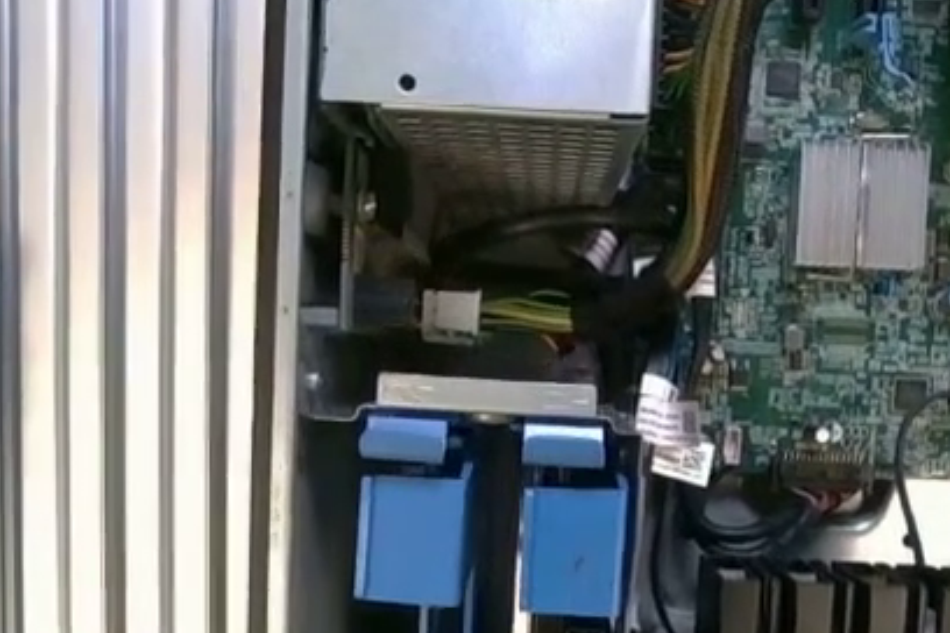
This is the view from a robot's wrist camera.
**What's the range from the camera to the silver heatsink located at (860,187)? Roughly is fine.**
31 cm

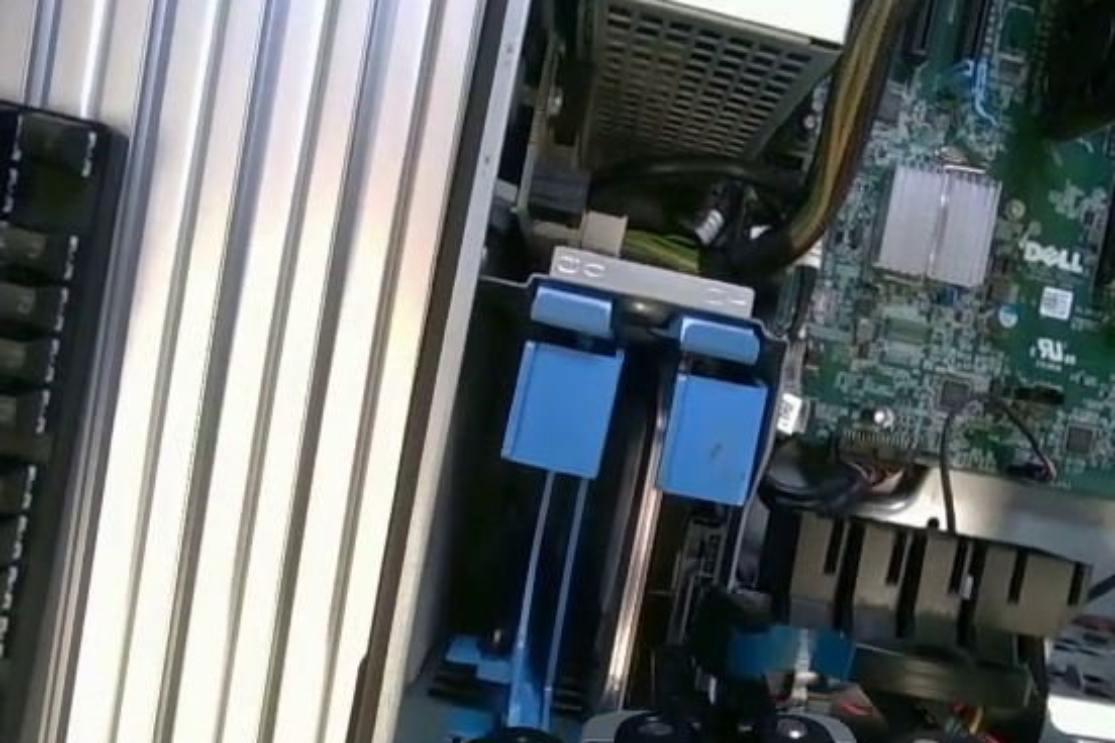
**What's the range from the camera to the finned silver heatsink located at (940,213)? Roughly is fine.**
31 cm

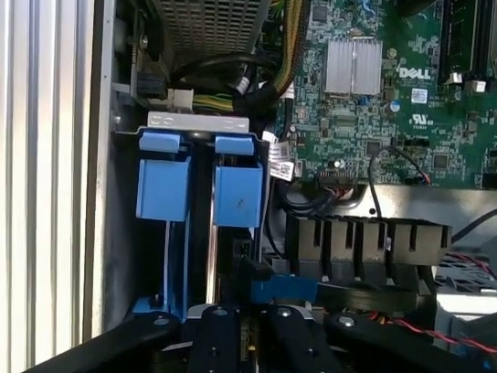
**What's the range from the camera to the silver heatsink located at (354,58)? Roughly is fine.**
29 cm

